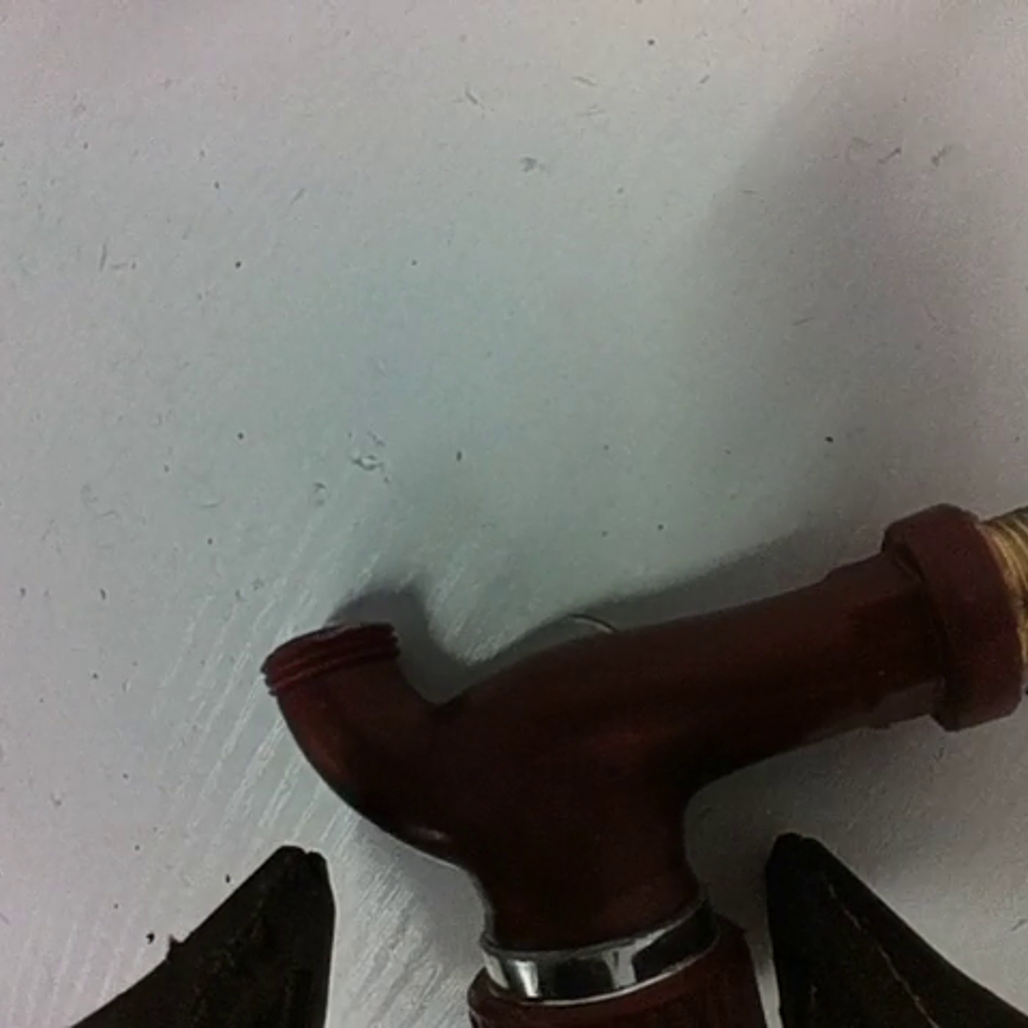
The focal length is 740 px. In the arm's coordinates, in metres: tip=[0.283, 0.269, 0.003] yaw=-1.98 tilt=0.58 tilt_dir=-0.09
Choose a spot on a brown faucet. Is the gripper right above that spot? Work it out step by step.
Brown faucet: at (551, 780)
Where the gripper would land: (559, 884)
Gap right in the picture ~ 0.001 m
Gap up in the picture ~ 0.019 m
Picture right, in the arm's axes = (cos(yaw), sin(yaw)) = (cos(-1.98), sin(-1.98)) = (-0.398, -0.917)
Picture up, in the arm's axes = (-sin(yaw), cos(yaw)) = (0.917, -0.398)
Move = gap right * picture right + gap up * picture up = 0.001 * (-0.398, -0.917) + 0.019 * (0.917, -0.398) = (0.017, -0.008) m
Goal = tip + move = (0.283, 0.269) + (0.017, -0.008) = (0.300, 0.261) m
Length of the move = sqrt(0.017**2 + (-0.008)**2) = 0.019 m
Lined up (within 0.02 m)? 0.019 < 0.02, so yes
